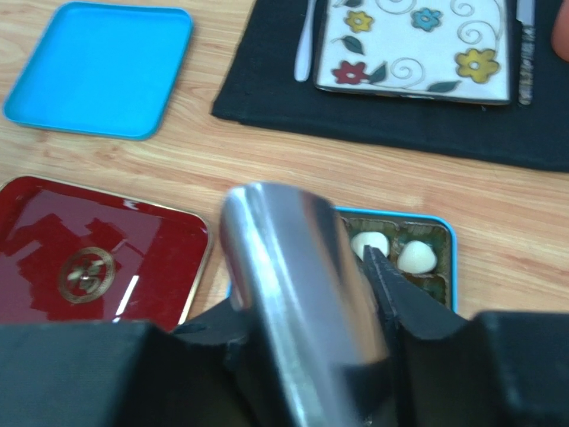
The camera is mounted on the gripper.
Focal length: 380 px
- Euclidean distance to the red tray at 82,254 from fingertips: 34 centimeters
